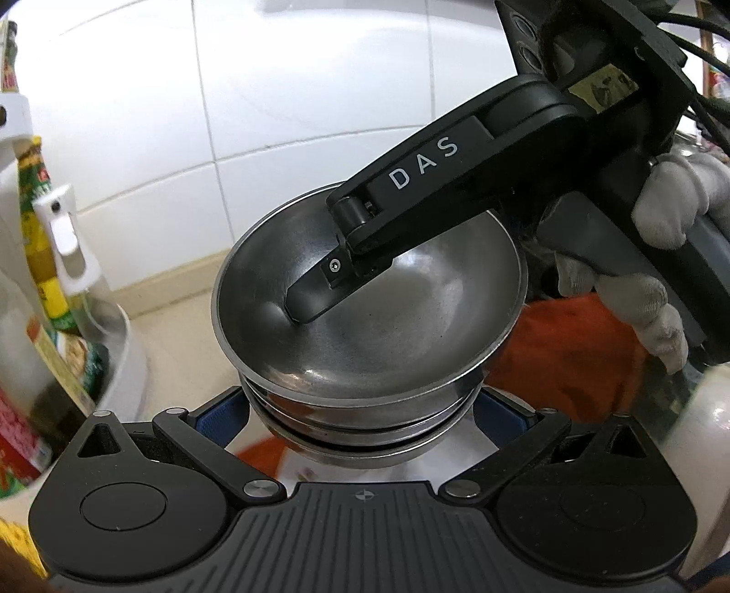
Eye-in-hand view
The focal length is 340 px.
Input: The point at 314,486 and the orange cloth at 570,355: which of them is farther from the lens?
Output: The orange cloth at 570,355.
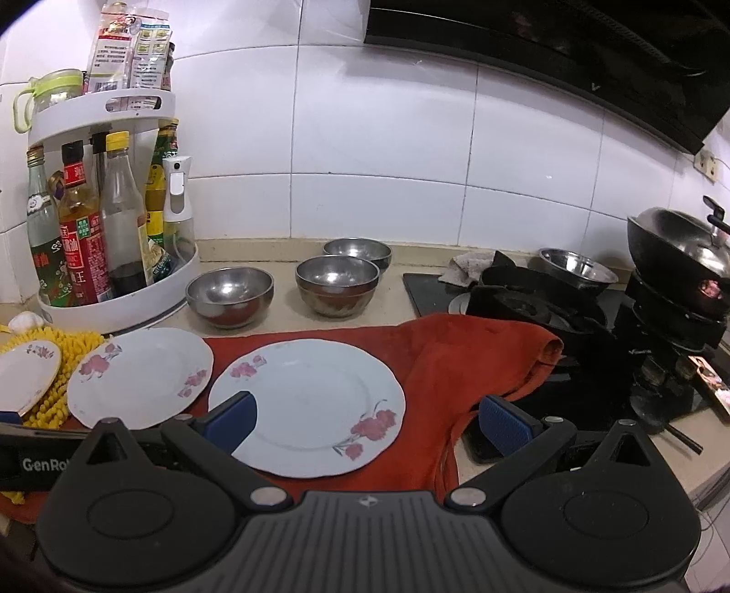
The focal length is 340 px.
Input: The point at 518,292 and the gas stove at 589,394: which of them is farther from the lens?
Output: The point at 518,292.
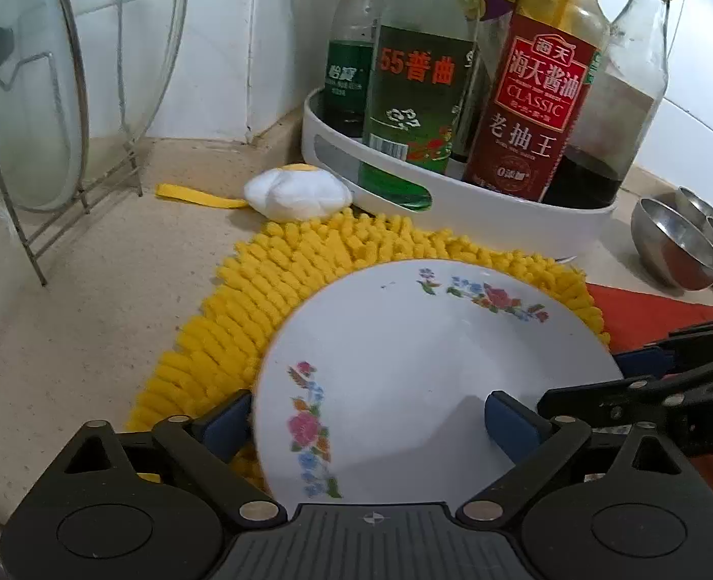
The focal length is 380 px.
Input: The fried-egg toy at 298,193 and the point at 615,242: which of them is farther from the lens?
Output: The point at 615,242.
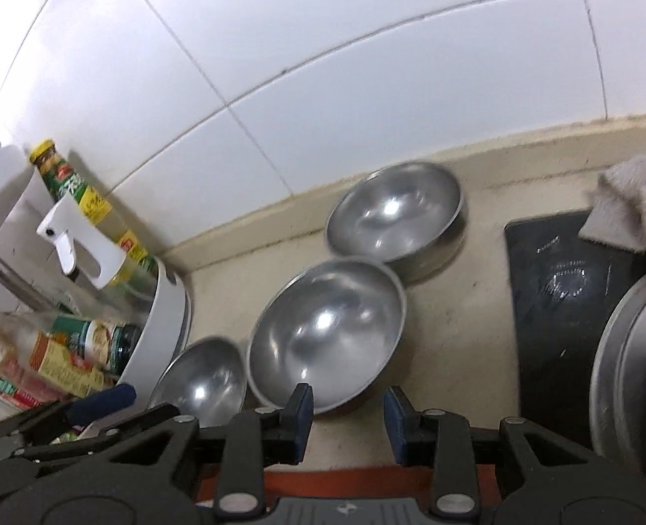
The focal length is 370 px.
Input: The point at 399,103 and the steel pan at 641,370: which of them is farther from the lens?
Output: The point at 399,103.
